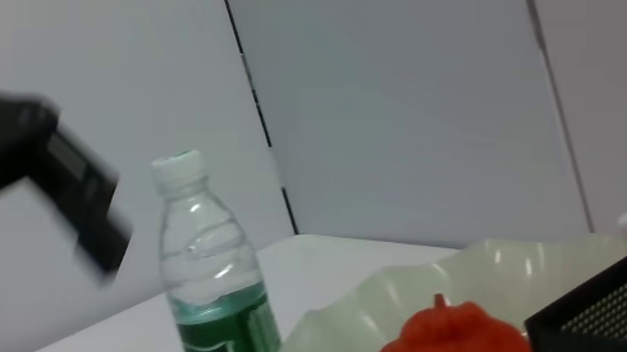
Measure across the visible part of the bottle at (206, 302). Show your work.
True size: about 5.9 cm
Opposite edges: (172, 313), (265, 286)
Size in pixels = sqrt((265 - 172)^2 + (313 - 286)^2) = 97 px
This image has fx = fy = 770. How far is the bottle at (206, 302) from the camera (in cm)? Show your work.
Depth = focal length * true size / size in pixels = 770 * 5.9 / 97 = 46.8 cm
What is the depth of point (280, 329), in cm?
64.4
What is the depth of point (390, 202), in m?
0.781
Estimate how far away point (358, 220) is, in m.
0.837
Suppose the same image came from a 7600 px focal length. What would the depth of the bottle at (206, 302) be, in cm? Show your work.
Depth = focal length * true size / size in pixels = 7600 * 5.9 / 97 = 462.3 cm
